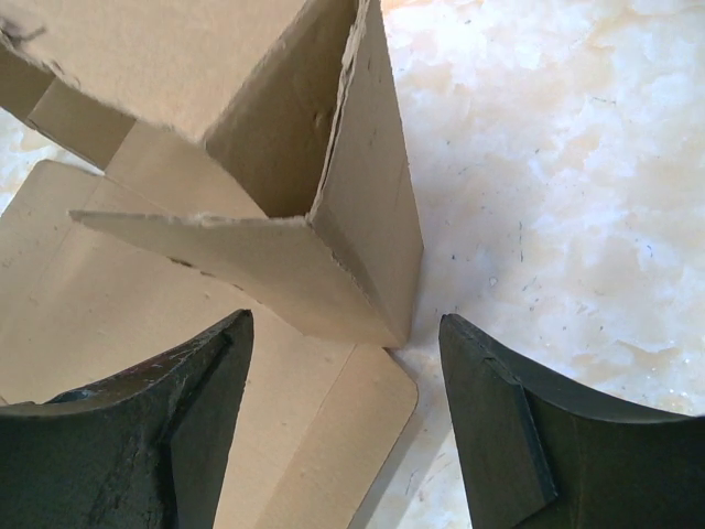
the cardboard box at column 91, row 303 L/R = Left
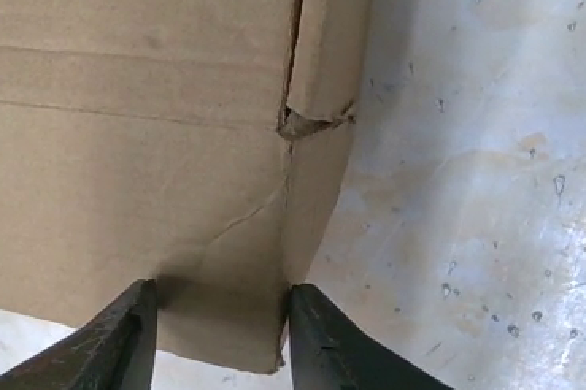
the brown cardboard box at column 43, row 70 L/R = Left
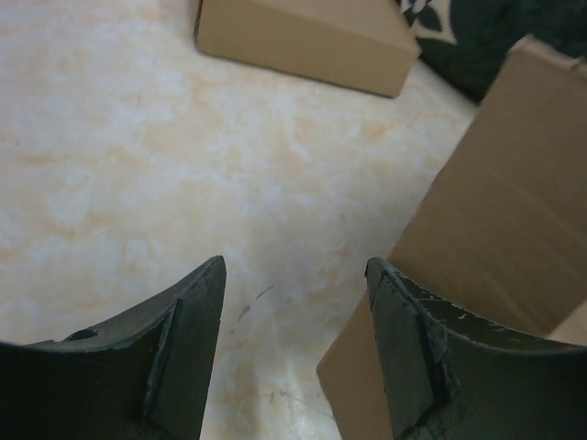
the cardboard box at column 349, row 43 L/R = Right
